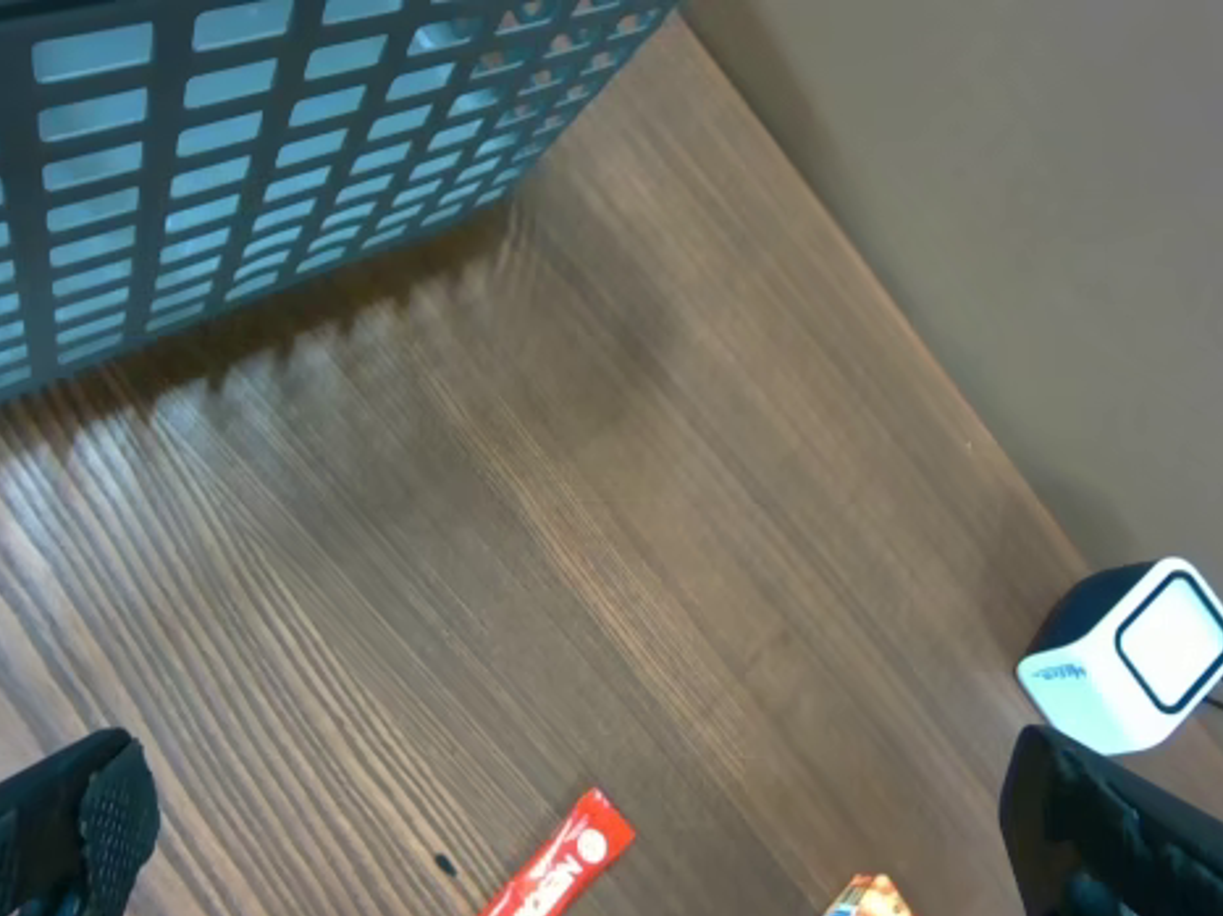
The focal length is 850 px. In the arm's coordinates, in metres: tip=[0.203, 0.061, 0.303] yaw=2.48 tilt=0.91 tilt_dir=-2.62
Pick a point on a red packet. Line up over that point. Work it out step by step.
Red packet: at (591, 838)
Going straight down, the gripper lands at: (244, 787)
Offset right in the image ~ 0.163 m
Offset up in the image ~ -0.021 m
Image right, in the arm's axes = (cos(yaw), sin(yaw)) = (cos(2.48), sin(2.48)) = (-0.789, 0.614)
Image up, in the arm's axes = (-sin(yaw), cos(yaw)) = (-0.614, -0.789)
Move = offset right * image right + offset up * image up = 0.163 * (-0.789, 0.614) + (-0.021) * (-0.614, -0.789) = (-0.116, 0.117) m
New position = tip + move = (0.203, 0.061) + (-0.116, 0.117) = (0.087, 0.178) m
Distance to move = sqrt((-0.116)**2 + 0.117**2) = 0.165 m
Lined up before the move (within 0.02 m)? 0.165 >= 0.02, so no
